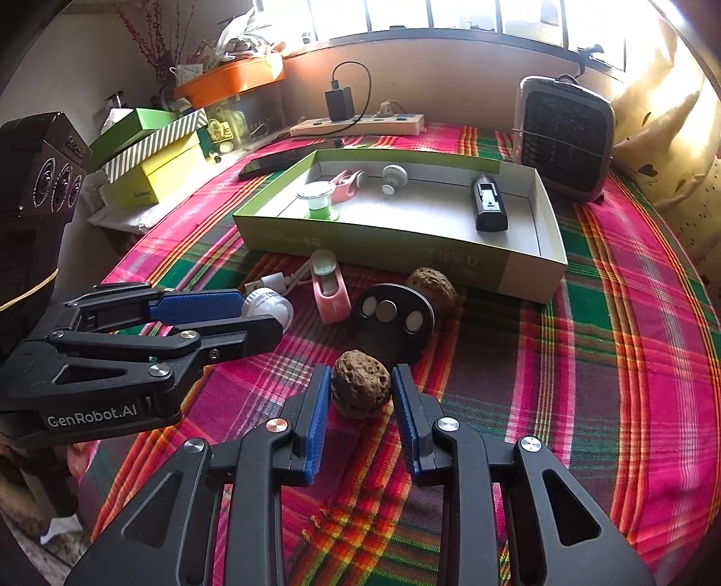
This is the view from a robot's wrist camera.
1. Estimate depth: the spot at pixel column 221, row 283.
20.7 centimetres
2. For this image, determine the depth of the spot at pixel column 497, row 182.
23.3 centimetres
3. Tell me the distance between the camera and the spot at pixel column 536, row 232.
19.2 centimetres
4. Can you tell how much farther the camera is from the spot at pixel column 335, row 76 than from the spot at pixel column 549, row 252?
33.4 centimetres
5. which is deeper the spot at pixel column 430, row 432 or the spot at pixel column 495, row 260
The spot at pixel column 495, row 260
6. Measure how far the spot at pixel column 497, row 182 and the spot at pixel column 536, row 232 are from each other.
7.4 centimetres
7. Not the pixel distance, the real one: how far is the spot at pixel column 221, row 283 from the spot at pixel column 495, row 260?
20.0 centimetres
